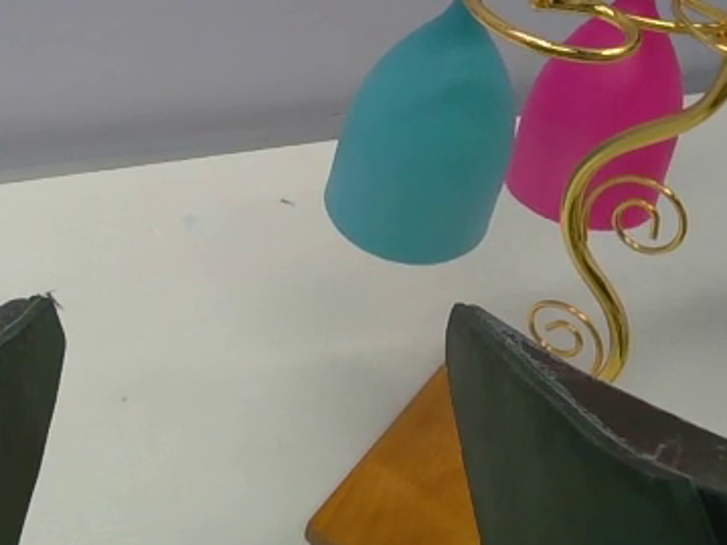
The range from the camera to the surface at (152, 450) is 478 mm.
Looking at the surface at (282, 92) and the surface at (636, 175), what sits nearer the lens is the surface at (636, 175).
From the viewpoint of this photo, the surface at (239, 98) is 704 mm away.
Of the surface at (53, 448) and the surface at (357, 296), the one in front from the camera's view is the surface at (53, 448).
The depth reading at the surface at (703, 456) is 85 mm.
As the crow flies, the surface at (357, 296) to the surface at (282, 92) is 230 mm.
